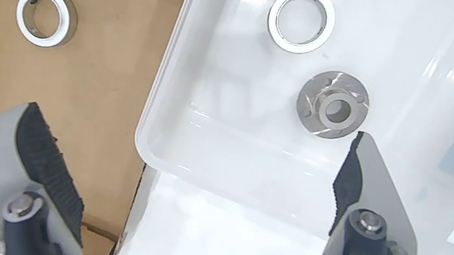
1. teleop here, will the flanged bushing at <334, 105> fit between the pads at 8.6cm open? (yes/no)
Yes.
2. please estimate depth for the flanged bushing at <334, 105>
Maybe 24.1cm.
